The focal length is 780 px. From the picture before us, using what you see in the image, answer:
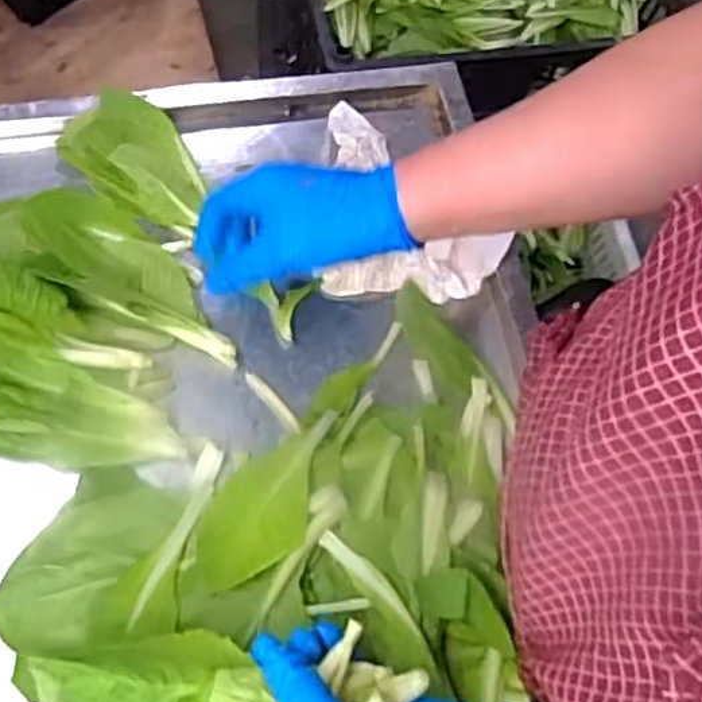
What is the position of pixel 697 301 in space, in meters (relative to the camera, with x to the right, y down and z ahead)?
(0.106, -0.018, 0.273)

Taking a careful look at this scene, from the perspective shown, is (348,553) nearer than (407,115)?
Yes

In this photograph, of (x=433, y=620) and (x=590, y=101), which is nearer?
(x=590, y=101)

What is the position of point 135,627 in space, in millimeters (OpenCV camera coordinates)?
(-123, 152, 444)

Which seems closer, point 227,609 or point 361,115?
point 227,609

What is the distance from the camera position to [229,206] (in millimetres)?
490

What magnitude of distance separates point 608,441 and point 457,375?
25.5cm

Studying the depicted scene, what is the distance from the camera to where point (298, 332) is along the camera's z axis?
57.1 centimetres

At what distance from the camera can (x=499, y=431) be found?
1.804 ft

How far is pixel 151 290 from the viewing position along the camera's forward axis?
54.0cm

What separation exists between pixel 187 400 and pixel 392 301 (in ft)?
0.538

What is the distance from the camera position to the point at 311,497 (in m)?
0.499

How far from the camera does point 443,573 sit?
1.608 ft

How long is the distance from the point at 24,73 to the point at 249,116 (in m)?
0.822

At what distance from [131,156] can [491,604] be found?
37.7 centimetres

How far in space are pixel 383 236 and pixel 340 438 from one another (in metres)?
0.139

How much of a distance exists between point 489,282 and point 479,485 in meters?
0.150

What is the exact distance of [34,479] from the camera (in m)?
0.545

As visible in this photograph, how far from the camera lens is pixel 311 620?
0.461 m

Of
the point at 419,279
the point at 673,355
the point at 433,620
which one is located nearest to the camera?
the point at 673,355

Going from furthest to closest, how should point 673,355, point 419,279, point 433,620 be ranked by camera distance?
1. point 419,279
2. point 433,620
3. point 673,355

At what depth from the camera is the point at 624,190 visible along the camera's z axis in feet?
1.444

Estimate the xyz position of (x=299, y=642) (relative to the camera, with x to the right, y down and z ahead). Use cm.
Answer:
(-2.9, 13.9, 40.6)
